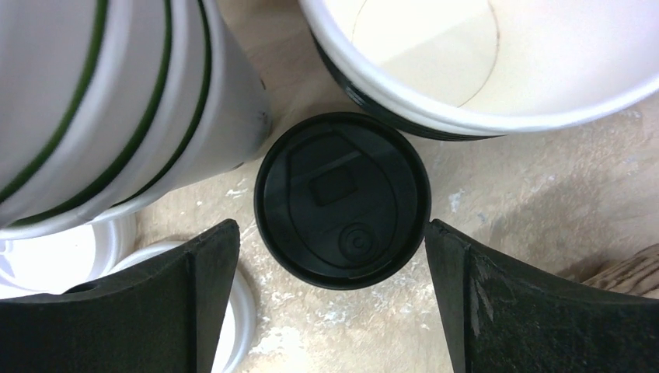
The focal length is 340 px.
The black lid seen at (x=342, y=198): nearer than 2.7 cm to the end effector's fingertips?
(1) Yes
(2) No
1
